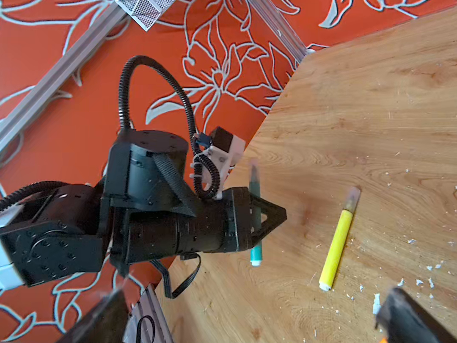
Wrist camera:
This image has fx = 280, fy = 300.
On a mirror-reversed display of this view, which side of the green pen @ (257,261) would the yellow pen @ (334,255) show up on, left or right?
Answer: left
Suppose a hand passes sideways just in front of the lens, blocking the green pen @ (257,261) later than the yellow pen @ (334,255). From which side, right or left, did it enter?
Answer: right
